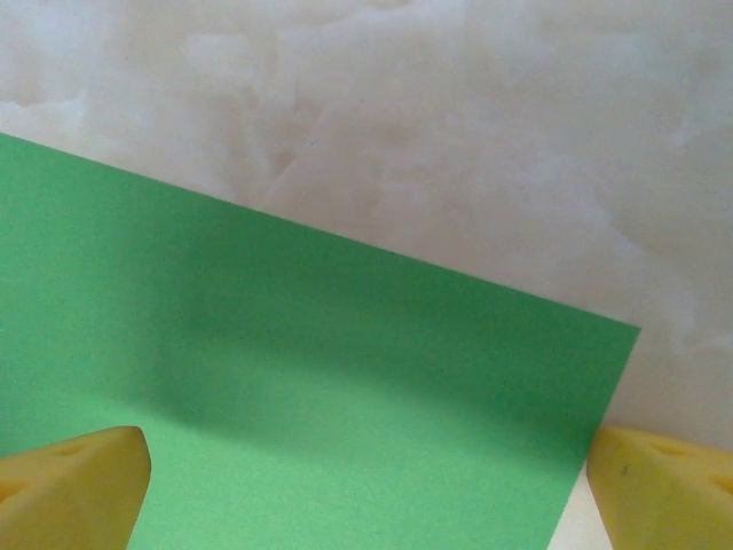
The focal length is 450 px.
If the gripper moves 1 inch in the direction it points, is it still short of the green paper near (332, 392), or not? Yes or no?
no

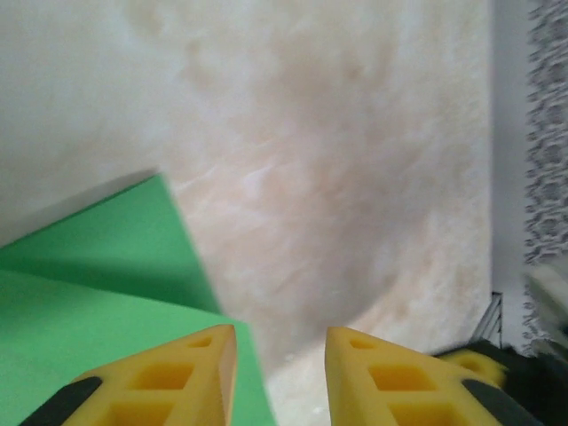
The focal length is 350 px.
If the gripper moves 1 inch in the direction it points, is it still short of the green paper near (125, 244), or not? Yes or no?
yes

